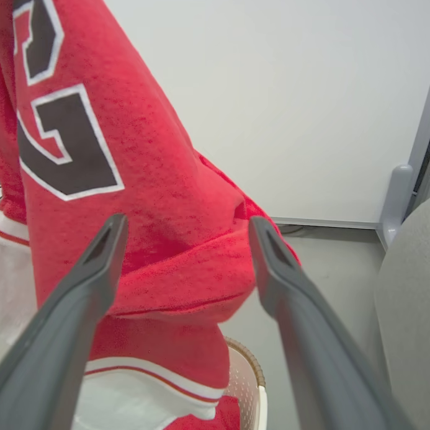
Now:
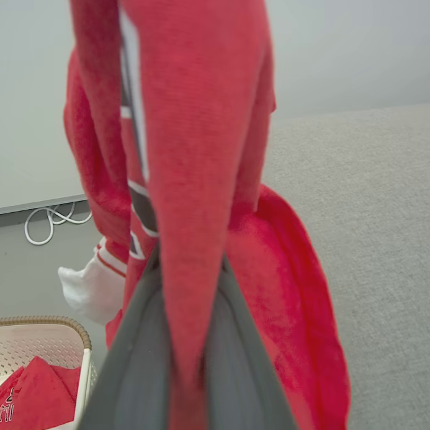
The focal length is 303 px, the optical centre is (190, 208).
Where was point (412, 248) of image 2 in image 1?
out of view
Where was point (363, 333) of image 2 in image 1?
out of view
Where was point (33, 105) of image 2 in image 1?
[230, 124]
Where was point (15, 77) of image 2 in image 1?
[223, 97]
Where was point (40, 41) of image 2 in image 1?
[257, 66]
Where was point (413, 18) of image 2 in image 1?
out of view
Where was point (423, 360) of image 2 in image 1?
out of view
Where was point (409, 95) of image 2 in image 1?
out of view
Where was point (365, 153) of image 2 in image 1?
out of view
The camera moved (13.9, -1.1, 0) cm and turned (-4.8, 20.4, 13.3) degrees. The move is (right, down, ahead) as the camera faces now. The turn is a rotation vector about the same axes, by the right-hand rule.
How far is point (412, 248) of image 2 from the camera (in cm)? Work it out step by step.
Match in image 1: out of view, so can't triangulate
Estimated depth ~ 24.8 cm
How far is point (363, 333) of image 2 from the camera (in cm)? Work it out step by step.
Match in image 1: out of view, so can't triangulate
Estimated depth ~ 20.9 cm
